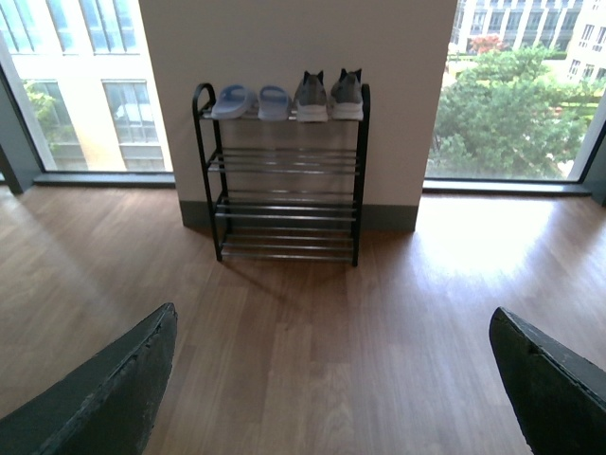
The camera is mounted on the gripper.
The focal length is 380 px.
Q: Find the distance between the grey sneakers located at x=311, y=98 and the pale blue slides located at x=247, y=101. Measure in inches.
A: Around 7.9 in.
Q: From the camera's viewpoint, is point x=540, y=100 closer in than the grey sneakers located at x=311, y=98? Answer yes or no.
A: no
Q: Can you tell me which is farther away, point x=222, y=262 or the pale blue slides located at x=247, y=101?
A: Point x=222, y=262.
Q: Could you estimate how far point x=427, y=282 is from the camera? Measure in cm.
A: Roughly 121.6 cm from the viewpoint.
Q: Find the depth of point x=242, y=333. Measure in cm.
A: Somewhere near 103.8 cm.
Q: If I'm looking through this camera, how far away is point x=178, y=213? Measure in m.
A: About 1.578 m.
